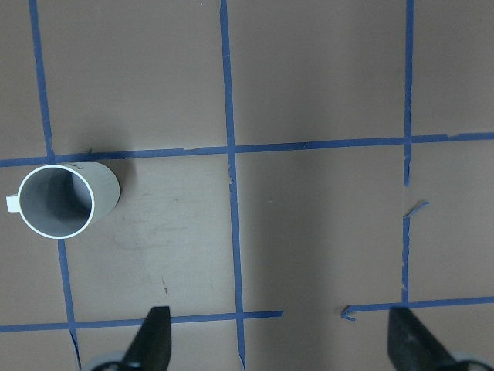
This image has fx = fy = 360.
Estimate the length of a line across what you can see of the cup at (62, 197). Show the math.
Real span ≈ 11.1 cm
Endpoints: (26, 223), (105, 167)
Span in pixels = √((105 − 26)² + (223 − 167)²) = 97 px
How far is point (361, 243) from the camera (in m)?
0.502
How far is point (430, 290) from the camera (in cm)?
51.5
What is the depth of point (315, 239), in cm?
50.0
